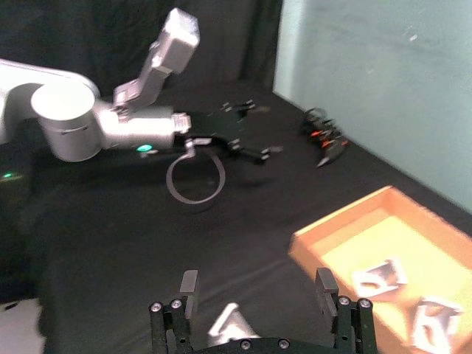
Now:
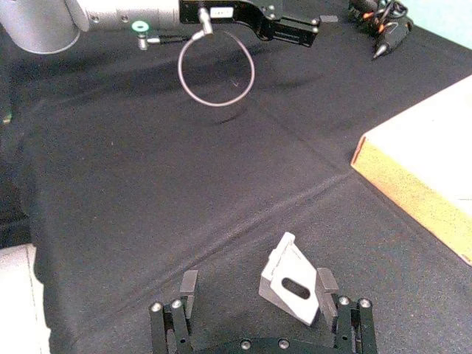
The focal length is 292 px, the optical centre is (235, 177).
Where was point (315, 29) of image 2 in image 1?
[265, 157]
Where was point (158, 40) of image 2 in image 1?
[155, 151]
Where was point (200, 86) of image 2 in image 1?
[184, 182]
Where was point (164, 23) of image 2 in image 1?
[161, 147]
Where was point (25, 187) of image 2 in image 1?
[38, 256]
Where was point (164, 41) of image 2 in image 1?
[159, 152]
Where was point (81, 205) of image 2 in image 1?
[83, 273]
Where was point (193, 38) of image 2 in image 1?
[180, 158]
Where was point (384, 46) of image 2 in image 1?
[326, 158]
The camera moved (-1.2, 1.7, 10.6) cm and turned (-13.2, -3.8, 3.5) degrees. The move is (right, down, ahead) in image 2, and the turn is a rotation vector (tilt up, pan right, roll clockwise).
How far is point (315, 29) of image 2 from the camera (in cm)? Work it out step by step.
Same point in image 1: (265, 157)
Lens distortion: small
With the camera's turn undone = (265, 157) rotated by (13.2, 3.8, -3.5) degrees = (283, 84)
Disparity in y = 84 − 29 = 55 px
Pixels from centre = 84 − 177 = -93 px
Depth = (focal length × move down − pixels from centre × move ahead) ÷ disparity = (292 × 1.7 − (-93) × 10.6) ÷ 55 = (496.4 − (-985.8)) ÷ 55 = 1482.2 ÷ 55 = 26.9 cm
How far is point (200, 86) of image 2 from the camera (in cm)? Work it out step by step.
Same point in image 1: (184, 182)
Lens distortion: small
With the camera's turn undone = (184, 182) rotated by (13.2, 3.8, -3.5) degrees = (201, 117)
Disparity in y = 117 − 86 = 31 px
Pixels from centre = 117 − 177 = -60 px
Depth = (focal length × move down − pixels from centre × move ahead) ÷ disparity = (292 × 1.7 − (-60) × 10.6) ÷ 31 = (496.4 − (-636)) ÷ 31 = 1132.4 ÷ 31 = 36.5 cm
